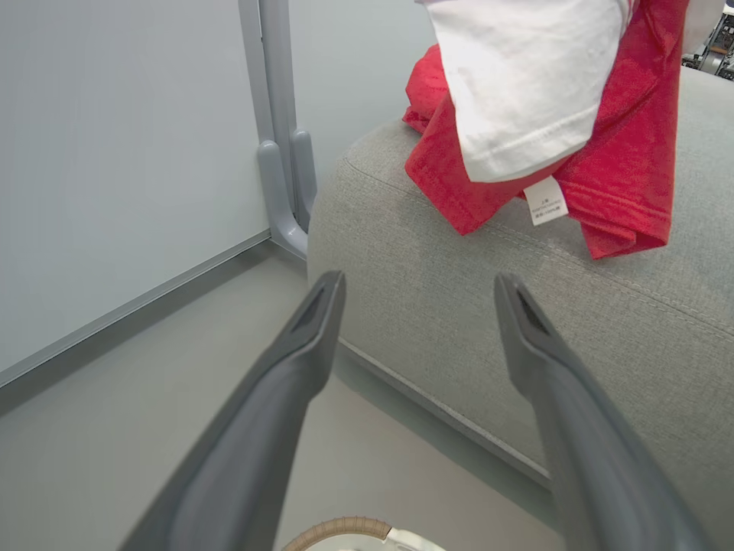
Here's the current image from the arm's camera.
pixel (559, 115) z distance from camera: 21.3cm
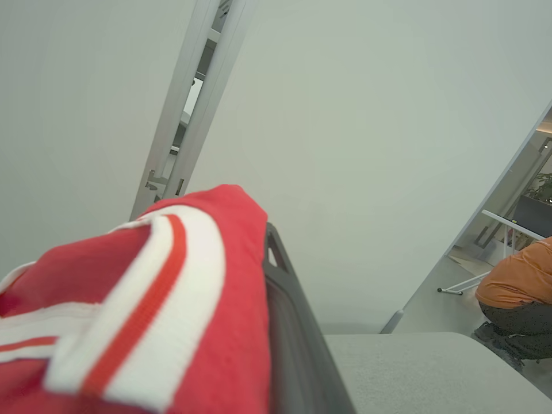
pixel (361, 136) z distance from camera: 66.8cm
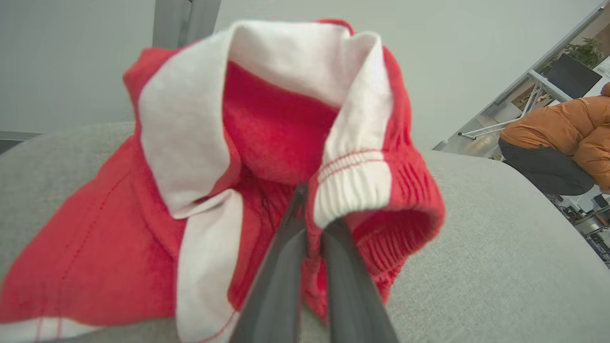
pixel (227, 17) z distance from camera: 35.8cm
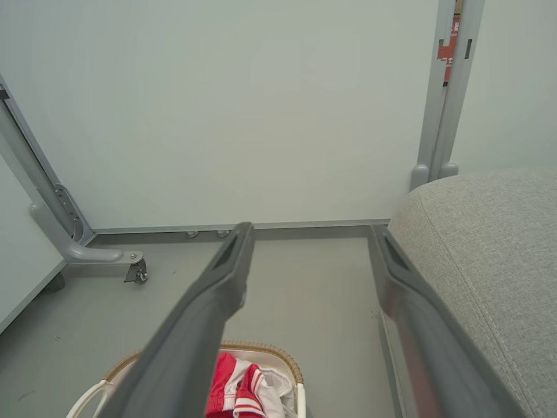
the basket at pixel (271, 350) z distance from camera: 42.4cm
